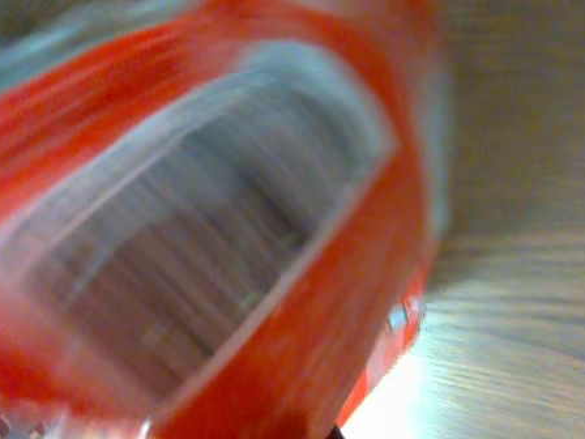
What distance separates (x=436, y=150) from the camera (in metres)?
0.14

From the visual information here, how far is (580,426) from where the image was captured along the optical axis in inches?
5.28

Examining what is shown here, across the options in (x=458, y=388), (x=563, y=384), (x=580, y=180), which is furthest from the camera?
(x=458, y=388)

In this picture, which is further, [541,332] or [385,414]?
[385,414]

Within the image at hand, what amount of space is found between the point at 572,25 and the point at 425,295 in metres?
0.09

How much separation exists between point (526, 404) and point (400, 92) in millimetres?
112

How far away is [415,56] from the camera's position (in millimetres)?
128

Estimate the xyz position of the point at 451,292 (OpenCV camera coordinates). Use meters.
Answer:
(0.055, 0.025, 0.148)

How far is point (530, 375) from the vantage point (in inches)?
5.48

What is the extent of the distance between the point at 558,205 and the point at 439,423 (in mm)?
102

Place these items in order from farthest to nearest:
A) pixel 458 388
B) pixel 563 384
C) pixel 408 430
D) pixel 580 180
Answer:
pixel 408 430, pixel 458 388, pixel 563 384, pixel 580 180

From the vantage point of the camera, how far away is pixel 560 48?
10.7 cm

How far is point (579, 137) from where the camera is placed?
0.11m

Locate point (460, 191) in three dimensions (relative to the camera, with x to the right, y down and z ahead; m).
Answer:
(0.053, -0.009, 0.134)

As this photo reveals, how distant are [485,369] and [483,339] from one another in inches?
0.48

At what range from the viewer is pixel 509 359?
0.14 meters

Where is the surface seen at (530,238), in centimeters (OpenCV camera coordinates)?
(7.0, 0.6, 12.6)

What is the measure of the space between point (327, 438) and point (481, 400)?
0.12m

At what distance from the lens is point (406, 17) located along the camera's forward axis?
0.412 ft

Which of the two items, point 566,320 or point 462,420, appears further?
point 462,420

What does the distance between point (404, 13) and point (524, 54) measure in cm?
3.5

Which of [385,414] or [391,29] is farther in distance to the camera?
[385,414]

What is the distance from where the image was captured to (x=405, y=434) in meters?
0.18
